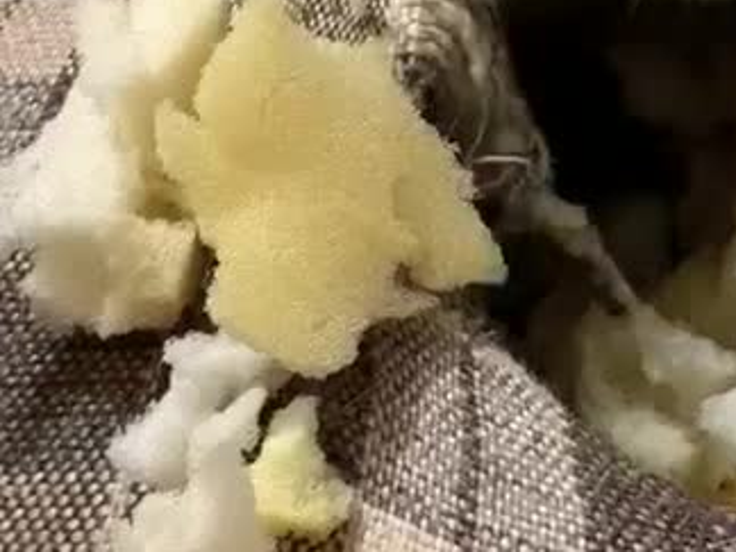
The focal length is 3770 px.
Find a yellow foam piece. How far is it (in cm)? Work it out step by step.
Pixel: (316, 189)
Opposite edges: (235, 21), (385, 316)
Apparent span = √((385 − 235)² + (316 − 21)²) = 331 px
Physical span ≈ 7.1 cm
Distance = focal length × physical span ÷ apparent span = 3770 × 7.1 ÷ 331 = 80.9 cm
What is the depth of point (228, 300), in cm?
79.1
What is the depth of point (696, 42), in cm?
102.1
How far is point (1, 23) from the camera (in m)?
0.90
